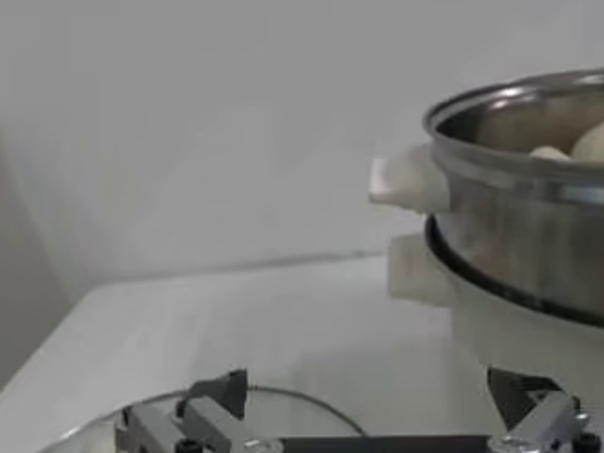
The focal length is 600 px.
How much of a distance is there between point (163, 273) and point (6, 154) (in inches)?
9.02

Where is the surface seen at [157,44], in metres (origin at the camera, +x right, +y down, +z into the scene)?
(-0.157, -0.198, 0.670)

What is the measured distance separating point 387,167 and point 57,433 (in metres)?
0.34

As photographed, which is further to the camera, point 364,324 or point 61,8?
point 61,8

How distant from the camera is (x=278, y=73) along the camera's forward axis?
668 mm

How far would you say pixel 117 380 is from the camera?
54.5cm

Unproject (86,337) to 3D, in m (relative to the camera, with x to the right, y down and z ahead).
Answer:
(-0.223, 0.115, 0.635)

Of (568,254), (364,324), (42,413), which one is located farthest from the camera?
(364,324)

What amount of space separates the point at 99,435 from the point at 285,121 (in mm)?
380

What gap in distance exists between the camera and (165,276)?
0.76m

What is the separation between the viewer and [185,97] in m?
0.69

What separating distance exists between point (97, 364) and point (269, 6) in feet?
1.32

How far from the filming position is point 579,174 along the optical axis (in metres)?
0.23

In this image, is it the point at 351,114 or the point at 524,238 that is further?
the point at 351,114

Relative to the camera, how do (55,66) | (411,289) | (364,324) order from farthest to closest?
(55,66), (364,324), (411,289)

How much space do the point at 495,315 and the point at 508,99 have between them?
19.9 cm

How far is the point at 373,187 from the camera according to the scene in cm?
34.2

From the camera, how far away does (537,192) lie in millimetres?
254

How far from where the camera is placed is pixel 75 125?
70.9cm

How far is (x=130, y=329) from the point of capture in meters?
0.63

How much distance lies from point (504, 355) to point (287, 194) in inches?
17.08

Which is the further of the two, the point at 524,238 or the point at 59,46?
the point at 59,46

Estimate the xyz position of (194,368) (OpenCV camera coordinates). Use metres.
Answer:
(-0.097, 0.128, 0.546)
